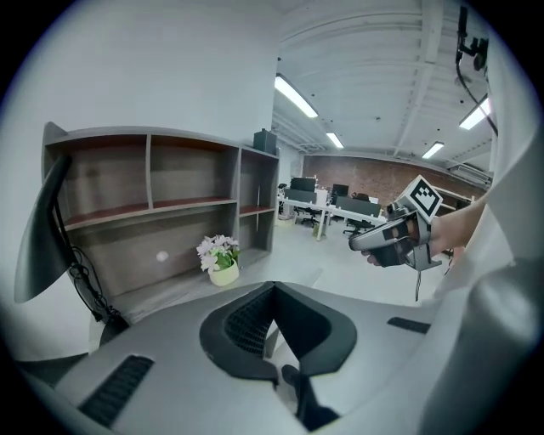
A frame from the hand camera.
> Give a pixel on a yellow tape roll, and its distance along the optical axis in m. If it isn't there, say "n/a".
n/a
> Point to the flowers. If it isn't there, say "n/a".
column 218, row 255
